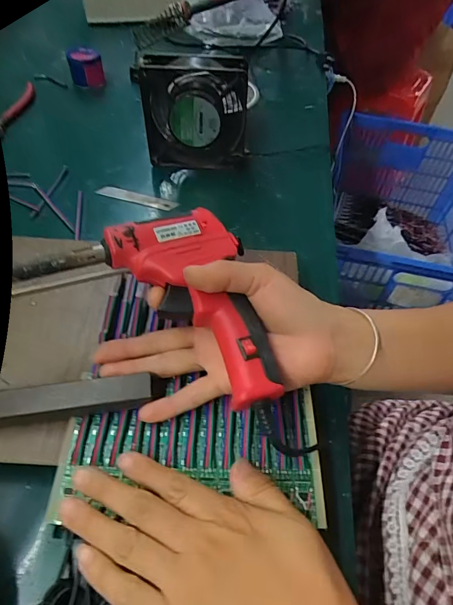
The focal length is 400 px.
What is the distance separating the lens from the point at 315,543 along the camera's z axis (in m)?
0.204

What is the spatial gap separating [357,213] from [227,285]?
126.1 cm

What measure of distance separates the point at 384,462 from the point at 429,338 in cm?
15.5

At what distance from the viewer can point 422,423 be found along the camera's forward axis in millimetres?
421

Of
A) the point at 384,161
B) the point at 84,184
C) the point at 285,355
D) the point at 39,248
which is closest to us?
the point at 285,355

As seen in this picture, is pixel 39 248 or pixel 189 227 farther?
pixel 39 248

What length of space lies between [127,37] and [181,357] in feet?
2.420

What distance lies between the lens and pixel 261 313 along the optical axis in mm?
269

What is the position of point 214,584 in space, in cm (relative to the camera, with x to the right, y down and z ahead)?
(-0.6, 13.5, 19.1)

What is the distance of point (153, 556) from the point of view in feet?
0.678

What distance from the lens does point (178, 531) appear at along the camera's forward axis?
0.215 metres

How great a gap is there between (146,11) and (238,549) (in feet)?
2.750

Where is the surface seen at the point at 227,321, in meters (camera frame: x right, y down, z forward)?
(0.001, 0.012, 0.257)

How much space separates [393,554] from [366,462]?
9.4 centimetres

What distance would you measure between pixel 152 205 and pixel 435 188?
121.0 centimetres

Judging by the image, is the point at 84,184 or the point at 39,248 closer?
the point at 39,248

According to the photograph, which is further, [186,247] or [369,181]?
[369,181]

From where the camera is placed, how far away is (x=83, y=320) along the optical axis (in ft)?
1.065

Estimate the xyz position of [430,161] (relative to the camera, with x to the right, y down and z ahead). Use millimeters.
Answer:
(659, -453, 1282)

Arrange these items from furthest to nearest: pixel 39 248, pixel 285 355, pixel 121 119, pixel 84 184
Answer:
pixel 121 119
pixel 84 184
pixel 39 248
pixel 285 355

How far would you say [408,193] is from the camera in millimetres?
1381

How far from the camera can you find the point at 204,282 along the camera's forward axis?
251 millimetres

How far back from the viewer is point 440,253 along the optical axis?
1.236 meters
